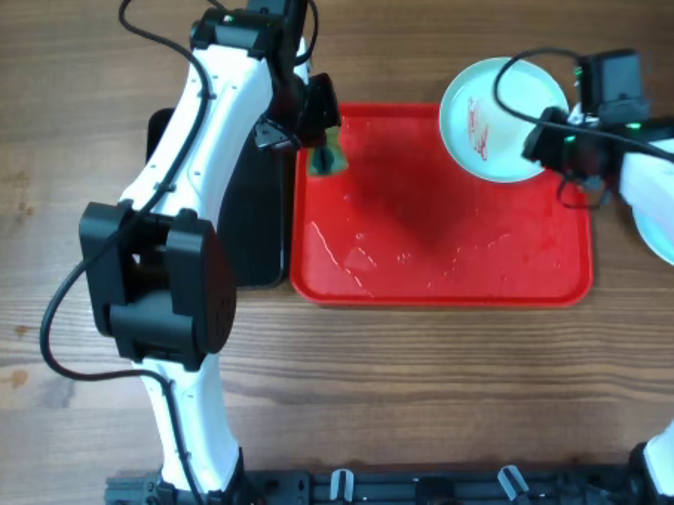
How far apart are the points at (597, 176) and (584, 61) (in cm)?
16.4
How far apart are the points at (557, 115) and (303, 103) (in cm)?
29.3
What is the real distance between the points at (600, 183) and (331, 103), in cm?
33.3
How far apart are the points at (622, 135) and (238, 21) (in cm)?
36.2
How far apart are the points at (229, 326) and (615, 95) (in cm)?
42.9
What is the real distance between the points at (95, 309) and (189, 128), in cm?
15.6
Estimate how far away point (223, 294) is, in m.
0.532
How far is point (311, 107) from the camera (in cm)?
75.4
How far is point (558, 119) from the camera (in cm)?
79.4
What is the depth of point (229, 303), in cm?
55.0
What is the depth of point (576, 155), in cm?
74.9
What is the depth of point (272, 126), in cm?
77.7
